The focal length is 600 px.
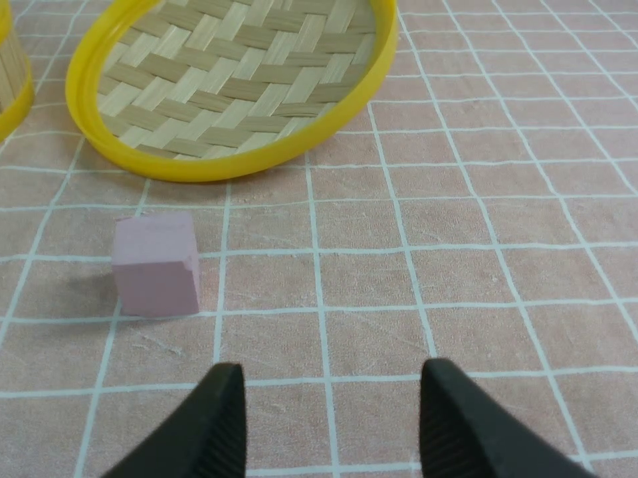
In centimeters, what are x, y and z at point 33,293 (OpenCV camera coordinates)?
(-13.8, 2.6, 29.0)

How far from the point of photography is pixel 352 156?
38.3 centimetres

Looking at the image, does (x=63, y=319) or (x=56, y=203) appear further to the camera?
(x=56, y=203)

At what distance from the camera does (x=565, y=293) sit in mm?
298

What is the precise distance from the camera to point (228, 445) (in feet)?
0.322

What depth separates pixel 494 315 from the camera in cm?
28.6

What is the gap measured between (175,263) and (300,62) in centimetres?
19.8

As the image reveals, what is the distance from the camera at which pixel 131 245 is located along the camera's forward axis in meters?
0.267

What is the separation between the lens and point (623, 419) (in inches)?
9.68

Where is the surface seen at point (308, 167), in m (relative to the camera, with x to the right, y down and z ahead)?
(-0.007, -0.044, 0.373)

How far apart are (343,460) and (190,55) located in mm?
313

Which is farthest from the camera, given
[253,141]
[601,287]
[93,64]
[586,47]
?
[586,47]

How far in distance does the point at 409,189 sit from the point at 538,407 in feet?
0.497

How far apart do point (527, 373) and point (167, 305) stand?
163mm

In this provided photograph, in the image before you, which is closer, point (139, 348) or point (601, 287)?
point (139, 348)

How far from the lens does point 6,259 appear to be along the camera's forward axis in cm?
30.7

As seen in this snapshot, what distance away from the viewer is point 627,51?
502 mm

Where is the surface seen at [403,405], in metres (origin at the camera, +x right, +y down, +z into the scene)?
(0.035, 0.069, 0.249)

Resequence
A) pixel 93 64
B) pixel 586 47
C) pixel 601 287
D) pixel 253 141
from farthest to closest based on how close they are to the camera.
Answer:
pixel 586 47 > pixel 93 64 > pixel 253 141 > pixel 601 287

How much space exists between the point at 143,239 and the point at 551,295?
0.642ft

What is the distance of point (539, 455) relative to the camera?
0.080 meters

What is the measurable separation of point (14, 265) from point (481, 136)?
0.291m

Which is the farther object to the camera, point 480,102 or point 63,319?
point 480,102
